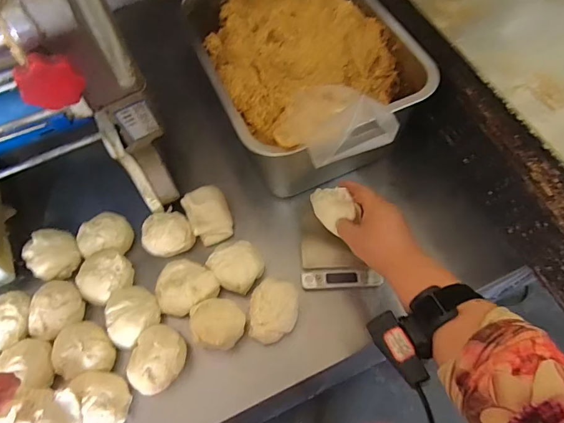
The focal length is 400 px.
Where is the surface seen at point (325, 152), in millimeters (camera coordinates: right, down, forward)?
(41, -55, 372)

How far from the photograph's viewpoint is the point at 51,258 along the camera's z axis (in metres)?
0.536

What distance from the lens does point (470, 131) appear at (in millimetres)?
529

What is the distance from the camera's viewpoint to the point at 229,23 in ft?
1.778

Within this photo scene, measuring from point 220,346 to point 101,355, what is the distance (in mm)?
144

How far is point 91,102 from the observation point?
0.360m

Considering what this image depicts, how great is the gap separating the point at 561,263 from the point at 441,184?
192 millimetres

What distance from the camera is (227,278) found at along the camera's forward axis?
0.505m

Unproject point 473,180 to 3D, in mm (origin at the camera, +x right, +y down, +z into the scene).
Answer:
(264, -43, 548)

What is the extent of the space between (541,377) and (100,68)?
0.420 meters

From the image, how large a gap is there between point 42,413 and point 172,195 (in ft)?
0.950

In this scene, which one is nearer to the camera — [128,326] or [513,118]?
[513,118]

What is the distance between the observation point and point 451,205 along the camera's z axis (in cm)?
59.7

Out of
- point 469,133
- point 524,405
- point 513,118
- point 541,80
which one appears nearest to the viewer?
point 524,405

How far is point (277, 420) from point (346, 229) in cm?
91.4

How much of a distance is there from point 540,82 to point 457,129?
0.105 meters

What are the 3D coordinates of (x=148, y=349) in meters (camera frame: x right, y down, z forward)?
(-0.156, 0.161, 0.465)

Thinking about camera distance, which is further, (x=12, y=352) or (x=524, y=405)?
(x=12, y=352)

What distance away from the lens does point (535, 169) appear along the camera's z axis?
0.430 meters

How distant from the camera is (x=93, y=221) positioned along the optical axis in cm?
56.0

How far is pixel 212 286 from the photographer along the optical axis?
508 millimetres

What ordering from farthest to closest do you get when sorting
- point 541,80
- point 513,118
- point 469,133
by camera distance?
point 469,133
point 541,80
point 513,118

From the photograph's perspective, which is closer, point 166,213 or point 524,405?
point 524,405
